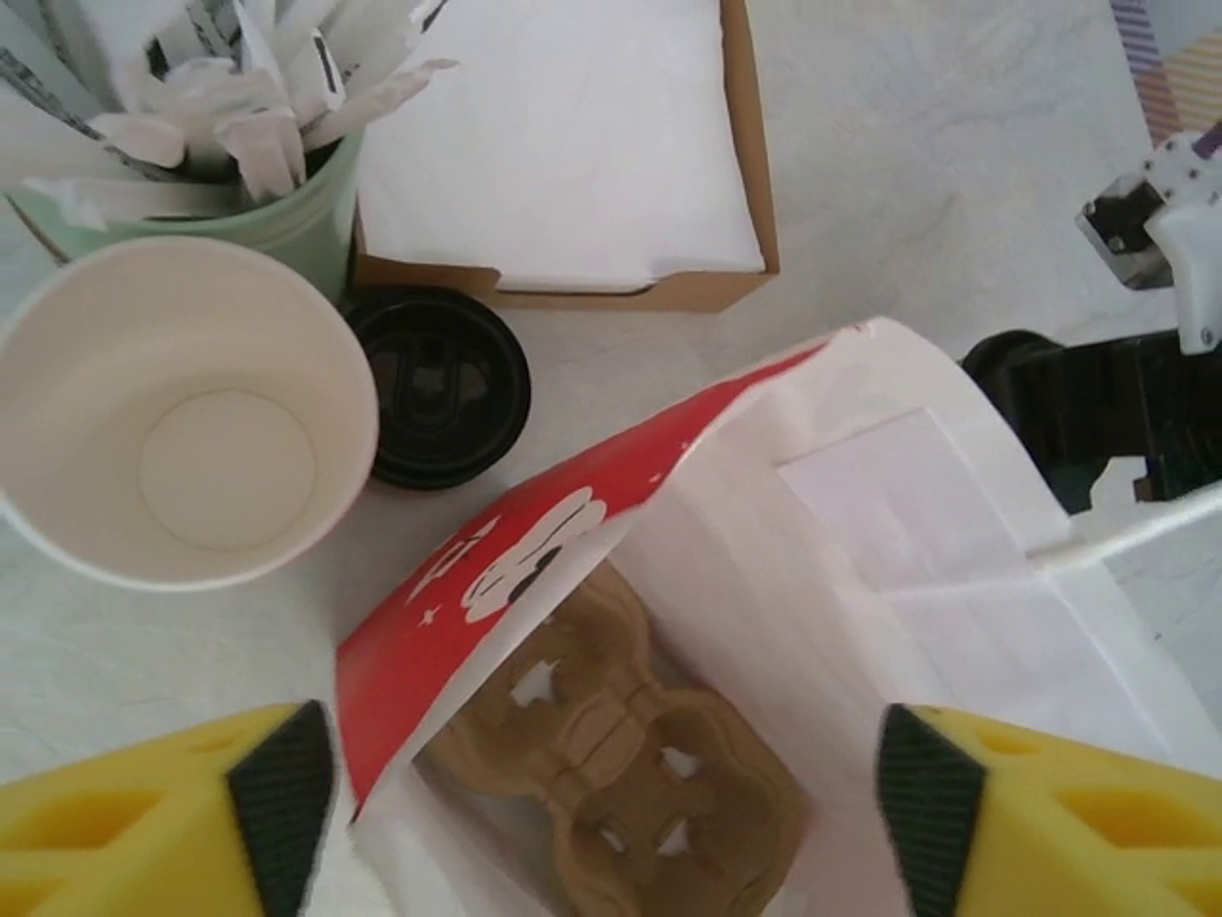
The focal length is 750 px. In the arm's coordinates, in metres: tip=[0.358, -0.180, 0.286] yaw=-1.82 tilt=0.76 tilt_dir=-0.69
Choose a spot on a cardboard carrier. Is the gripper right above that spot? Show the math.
Cardboard carrier: at (611, 765)
Where the gripper would land: (378, 658)
Gap right in the image ≈ 0.098 m
Gap up in the image ≈ -0.046 m
Image right, in the arm's axes = (cos(yaw), sin(yaw)) = (cos(-1.82), sin(-1.82)) = (-0.247, -0.969)
Image up, in the arm's axes = (-sin(yaw), cos(yaw)) = (0.969, -0.247)
Move = gap right × image right + gap up × image up = 0.098 × (-0.247, -0.969) + (-0.046) × (0.969, -0.247) = (-0.069, -0.084) m
Goal = tip + move = (0.358, -0.180) + (-0.069, -0.084) = (0.289, -0.264) m
Distance to move = √((-0.069)² + (-0.084)²) = 0.109 m
Lined up (within 0.02 m)? 0.109 ≥ 0.02, so no
